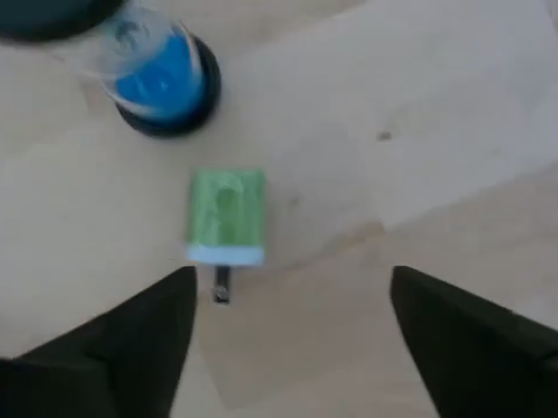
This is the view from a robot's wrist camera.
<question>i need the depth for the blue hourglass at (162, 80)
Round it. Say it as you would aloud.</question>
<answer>Thirteen centimetres.</answer>
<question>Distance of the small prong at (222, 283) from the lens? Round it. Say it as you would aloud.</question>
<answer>Fifteen centimetres.</answer>
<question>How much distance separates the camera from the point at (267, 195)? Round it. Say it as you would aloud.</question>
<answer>Fifteen centimetres.</answer>
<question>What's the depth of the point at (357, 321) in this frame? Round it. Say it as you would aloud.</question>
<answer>Sixteen centimetres.</answer>
